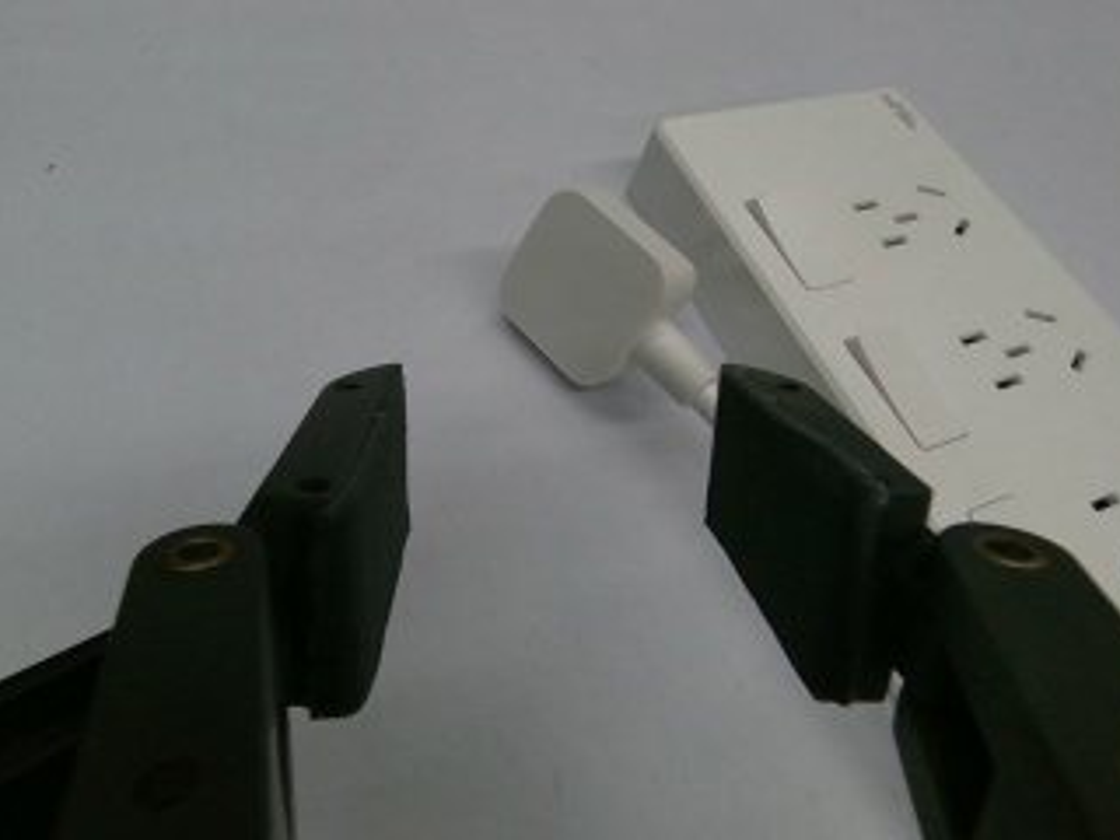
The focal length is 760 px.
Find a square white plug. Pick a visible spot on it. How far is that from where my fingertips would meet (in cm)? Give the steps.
Where the fingertips would meet: pixel (579, 433), depth: about 11.2 cm
Square white plug: pixel (593, 285), depth: about 16.8 cm
Forward = object depth - fingertip depth = 16.8 - 11.2 = 5.6 cm
Right of the fingertips: about 0.8 cm
Down from the fingertips: about -3.2 cm
Total distance = sqrt(forward^2 + right^2 + down^2) = sqrt(5.6^2 + 0.8^2 + (-3.2)^2) = 6.5 cm
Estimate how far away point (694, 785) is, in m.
0.141
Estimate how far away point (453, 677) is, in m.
0.145
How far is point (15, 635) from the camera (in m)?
0.138
